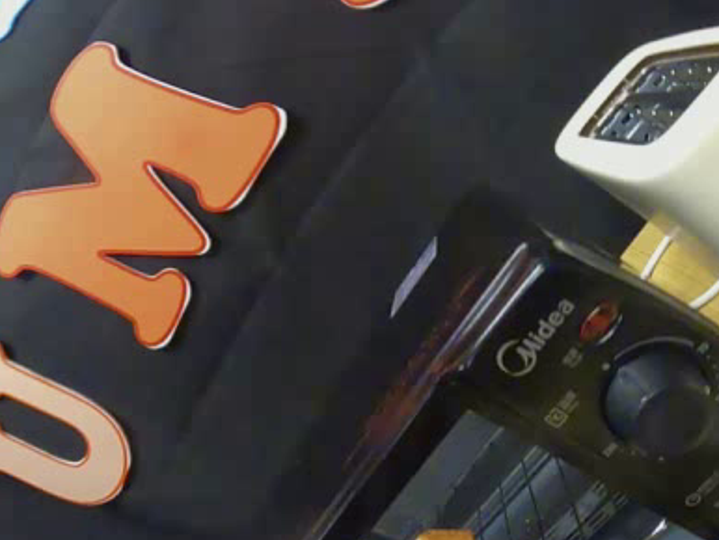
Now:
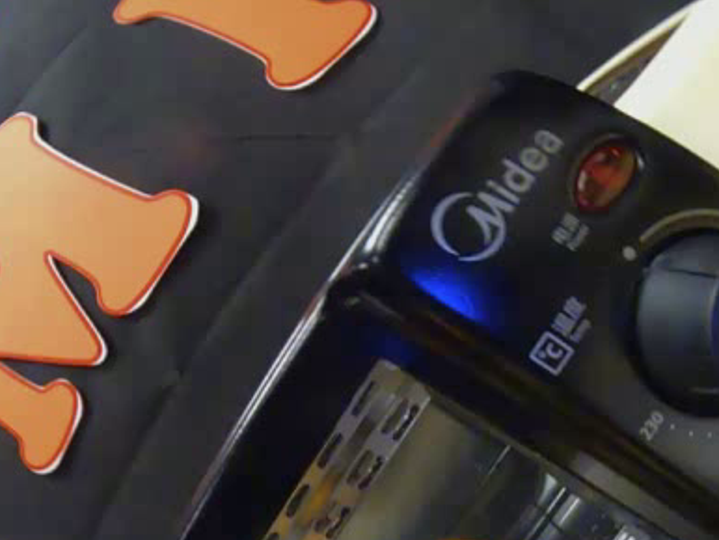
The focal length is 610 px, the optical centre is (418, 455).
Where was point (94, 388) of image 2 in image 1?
[200, 274]
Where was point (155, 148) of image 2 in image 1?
[237, 64]
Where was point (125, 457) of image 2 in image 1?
[229, 331]
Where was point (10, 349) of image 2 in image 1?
[118, 246]
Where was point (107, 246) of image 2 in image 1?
[202, 154]
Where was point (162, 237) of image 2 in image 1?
[255, 144]
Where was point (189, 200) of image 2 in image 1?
[276, 110]
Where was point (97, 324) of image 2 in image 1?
[200, 220]
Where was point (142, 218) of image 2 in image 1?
[234, 129]
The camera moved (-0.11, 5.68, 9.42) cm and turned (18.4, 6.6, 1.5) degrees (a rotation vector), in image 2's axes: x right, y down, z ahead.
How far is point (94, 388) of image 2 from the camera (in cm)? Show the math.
Same point in image 1: (200, 274)
Lens distortion: too large to triangulate
Estimated depth ≈ 53.1 cm
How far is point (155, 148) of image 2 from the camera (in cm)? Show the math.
Same point in image 1: (237, 64)
Lens distortion: too large to triangulate
Estimated depth ≈ 46.9 cm
